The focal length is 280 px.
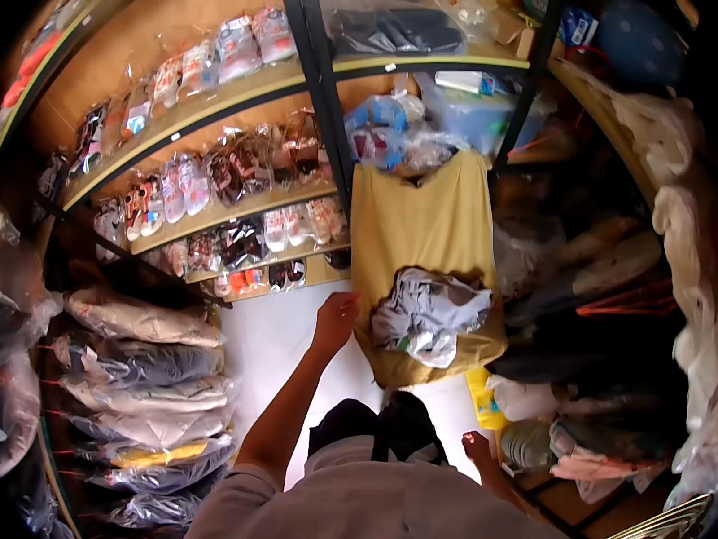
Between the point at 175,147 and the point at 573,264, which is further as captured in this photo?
the point at 175,147

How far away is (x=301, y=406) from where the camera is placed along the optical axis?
39.9cm

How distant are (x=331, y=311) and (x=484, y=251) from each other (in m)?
0.681

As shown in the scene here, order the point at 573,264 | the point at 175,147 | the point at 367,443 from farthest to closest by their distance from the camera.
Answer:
the point at 175,147 → the point at 573,264 → the point at 367,443

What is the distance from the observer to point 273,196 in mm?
752

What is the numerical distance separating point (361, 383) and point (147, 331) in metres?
1.082

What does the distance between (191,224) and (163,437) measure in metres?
0.757

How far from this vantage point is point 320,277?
59.28 inches

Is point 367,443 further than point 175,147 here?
No

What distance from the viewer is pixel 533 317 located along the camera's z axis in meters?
0.916

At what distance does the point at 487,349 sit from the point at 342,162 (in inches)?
31.04

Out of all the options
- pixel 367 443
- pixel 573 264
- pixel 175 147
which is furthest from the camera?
pixel 175 147

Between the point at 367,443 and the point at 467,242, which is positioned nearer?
the point at 367,443

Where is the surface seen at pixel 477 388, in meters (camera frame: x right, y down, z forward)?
(0.586, 0.593, 1.190)

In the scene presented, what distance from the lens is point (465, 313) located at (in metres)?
0.948

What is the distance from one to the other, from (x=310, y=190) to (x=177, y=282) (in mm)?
929

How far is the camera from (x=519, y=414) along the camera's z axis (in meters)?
0.953

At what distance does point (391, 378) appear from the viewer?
0.943 m

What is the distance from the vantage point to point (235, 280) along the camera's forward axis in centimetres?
150.2

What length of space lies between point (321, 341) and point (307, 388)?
8.5 cm

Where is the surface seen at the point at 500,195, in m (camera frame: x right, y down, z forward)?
(0.576, -0.306, 0.993)

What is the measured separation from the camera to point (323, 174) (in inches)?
29.73

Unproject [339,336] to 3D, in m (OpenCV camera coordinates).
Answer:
(-0.033, 0.116, 0.465)
